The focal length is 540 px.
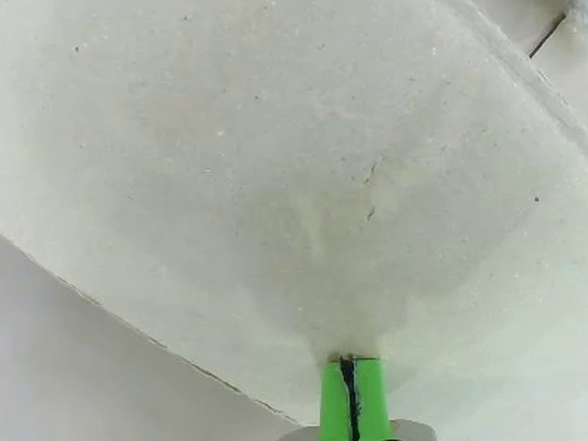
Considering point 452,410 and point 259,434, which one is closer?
point 452,410

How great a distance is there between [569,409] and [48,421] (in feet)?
0.77

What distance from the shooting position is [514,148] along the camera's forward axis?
0.10 meters

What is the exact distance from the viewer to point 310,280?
133mm

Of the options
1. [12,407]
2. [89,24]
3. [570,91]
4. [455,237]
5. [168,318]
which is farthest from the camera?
[12,407]

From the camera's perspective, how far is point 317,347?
14.6 cm

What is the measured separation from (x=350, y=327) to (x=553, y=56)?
0.14 m

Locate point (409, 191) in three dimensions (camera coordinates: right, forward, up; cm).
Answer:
(2.5, 11.5, 0.6)

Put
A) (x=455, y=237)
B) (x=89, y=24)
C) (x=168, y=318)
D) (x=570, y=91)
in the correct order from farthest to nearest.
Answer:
1. (x=570, y=91)
2. (x=168, y=318)
3. (x=455, y=237)
4. (x=89, y=24)

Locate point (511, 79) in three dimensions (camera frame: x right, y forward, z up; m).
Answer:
(0.042, 0.097, 0.028)

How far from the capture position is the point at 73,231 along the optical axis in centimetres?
13.2

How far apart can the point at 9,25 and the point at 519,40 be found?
17.9 cm

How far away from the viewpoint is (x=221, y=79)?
10.5 cm

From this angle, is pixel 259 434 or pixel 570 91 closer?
pixel 570 91

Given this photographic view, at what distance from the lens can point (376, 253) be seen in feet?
0.41

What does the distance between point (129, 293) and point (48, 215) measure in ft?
0.10

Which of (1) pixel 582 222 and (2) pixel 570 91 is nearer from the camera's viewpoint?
(1) pixel 582 222

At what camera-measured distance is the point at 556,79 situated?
0.648 ft

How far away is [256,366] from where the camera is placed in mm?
154

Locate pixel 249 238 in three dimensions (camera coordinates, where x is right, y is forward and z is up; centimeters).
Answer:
(-1.1, 12.7, -0.4)

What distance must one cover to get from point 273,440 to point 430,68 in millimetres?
207

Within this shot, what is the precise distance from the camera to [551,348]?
0.457 ft
